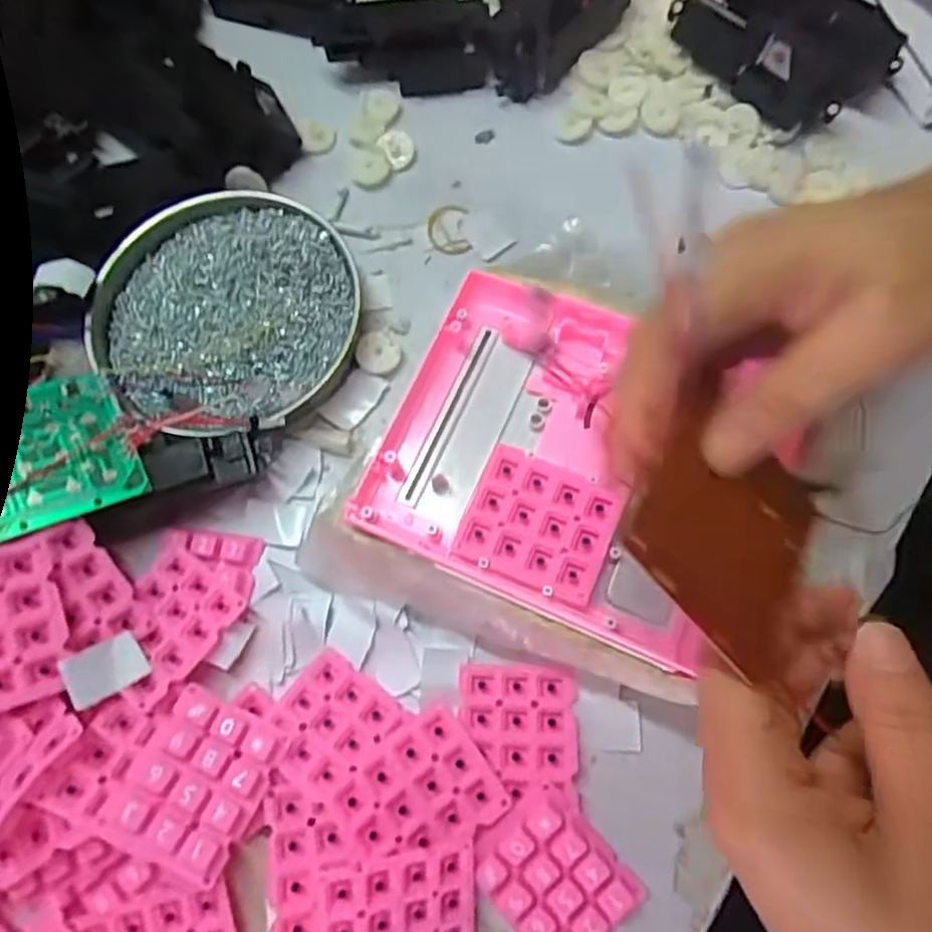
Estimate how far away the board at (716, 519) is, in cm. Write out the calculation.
Endpoints: (704, 377), (768, 684)
True size ≈ 9.7 cm
Size in the image = √((768 − 704)² + (684 − 377)²) = 314 px
Focal length ≈ 660 px
Depth = focal length × true size / size in the image = 660 × 9.7 / 314 = 20.4 cm
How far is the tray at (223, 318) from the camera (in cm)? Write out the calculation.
Endpoints: (87, 313), (361, 313)
True size ≈ 14.2 cm
Size in the image = 361 − 87 = 274 px
Depth = focal length × true size / size in the image = 660 × 14.2 / 274 = 34.2 cm
